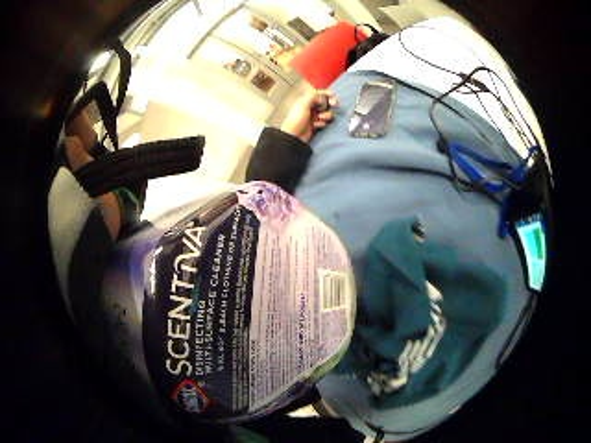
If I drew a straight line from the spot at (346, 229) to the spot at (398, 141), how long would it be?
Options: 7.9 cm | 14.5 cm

14.5 cm

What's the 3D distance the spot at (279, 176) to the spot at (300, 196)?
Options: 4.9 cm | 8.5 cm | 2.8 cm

4.9 cm

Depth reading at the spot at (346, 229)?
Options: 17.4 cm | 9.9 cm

17.4 cm

